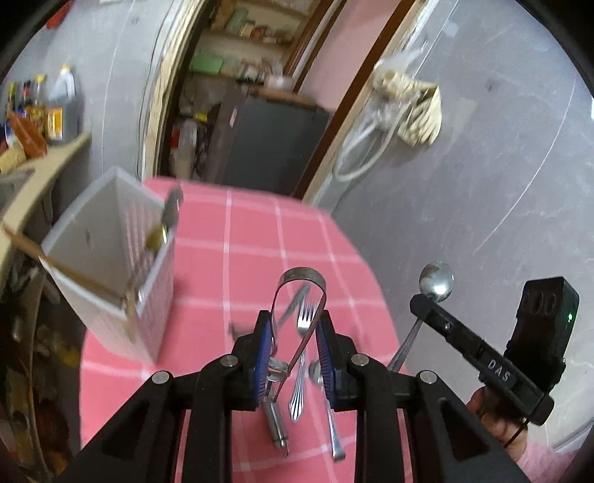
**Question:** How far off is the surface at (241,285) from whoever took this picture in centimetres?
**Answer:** 33.7

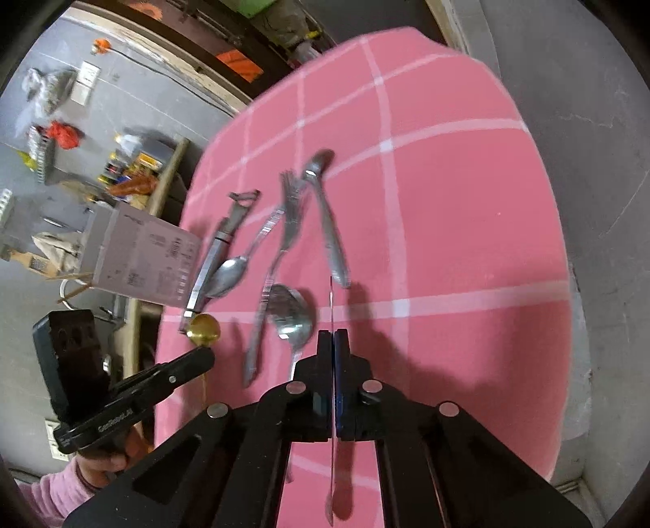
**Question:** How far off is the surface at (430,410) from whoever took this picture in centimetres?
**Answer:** 6.5

